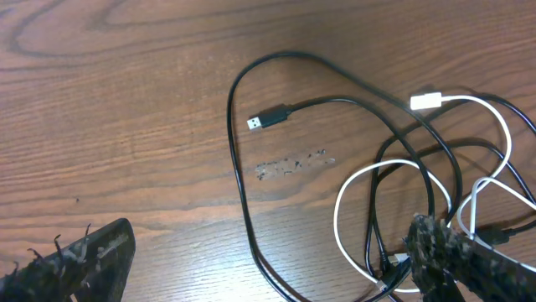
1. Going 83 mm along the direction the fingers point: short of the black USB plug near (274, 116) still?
yep
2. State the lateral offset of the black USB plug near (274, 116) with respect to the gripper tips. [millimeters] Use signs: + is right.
+8
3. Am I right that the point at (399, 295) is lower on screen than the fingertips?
yep
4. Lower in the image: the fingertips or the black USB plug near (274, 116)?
the fingertips
